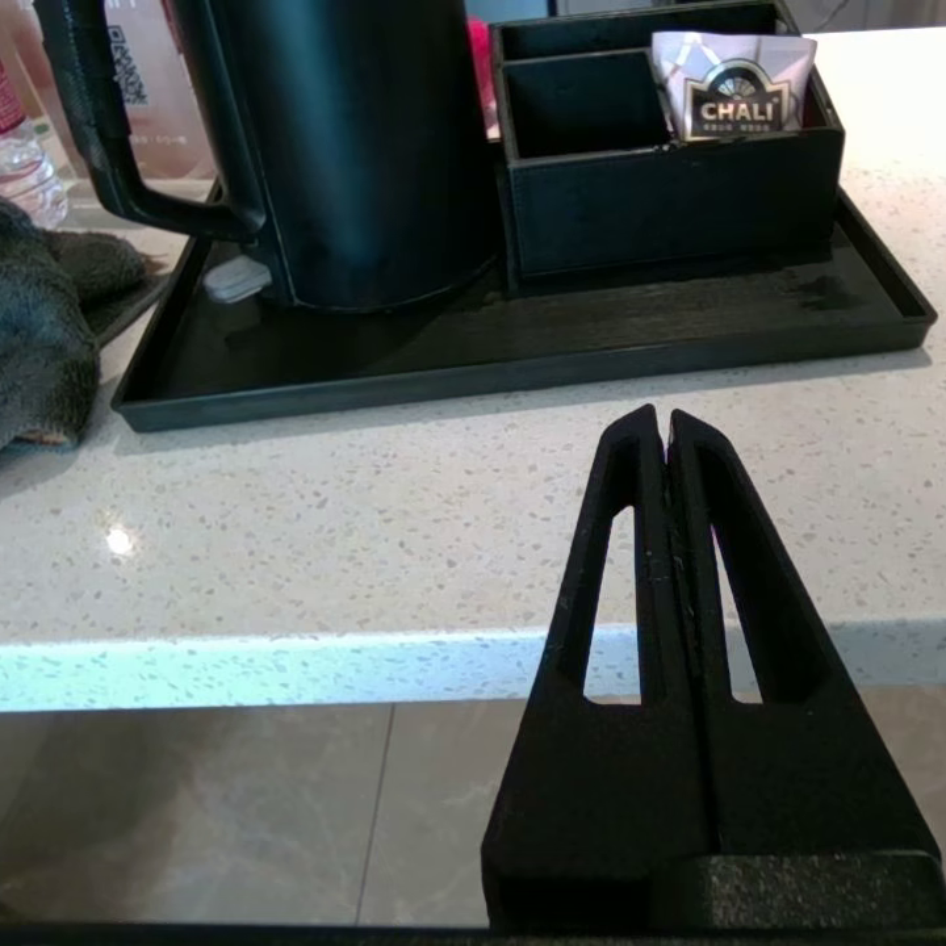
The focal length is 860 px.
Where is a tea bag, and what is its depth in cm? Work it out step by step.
Pixel: (731, 76)
Edge pixels: (664, 86), (806, 86)
Size in the image = 806 - 664 = 142 px
Real size: about 7.1 cm
Depth = focal length * real size / size in the image = 860 * 7.1 / 142 = 43.0 cm
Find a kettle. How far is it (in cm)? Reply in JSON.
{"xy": [334, 80], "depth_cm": 34.9}
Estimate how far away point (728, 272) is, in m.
0.43
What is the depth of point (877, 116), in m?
0.57
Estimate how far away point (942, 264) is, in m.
0.43
